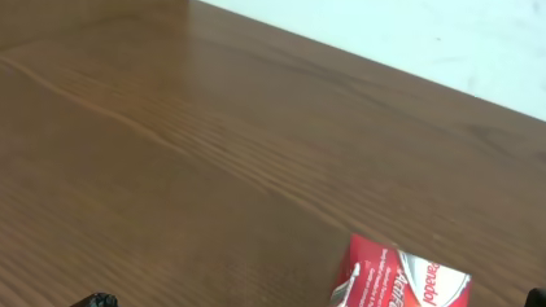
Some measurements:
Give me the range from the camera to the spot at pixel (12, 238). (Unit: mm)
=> approximately 303mm
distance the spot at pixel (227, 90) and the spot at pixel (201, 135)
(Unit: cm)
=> approximately 9.7cm
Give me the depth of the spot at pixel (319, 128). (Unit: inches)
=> approximately 18.0in
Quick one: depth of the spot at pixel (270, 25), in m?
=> approximately 0.683m
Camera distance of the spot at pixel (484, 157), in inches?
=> approximately 17.5in
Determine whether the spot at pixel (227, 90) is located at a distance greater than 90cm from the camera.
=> no
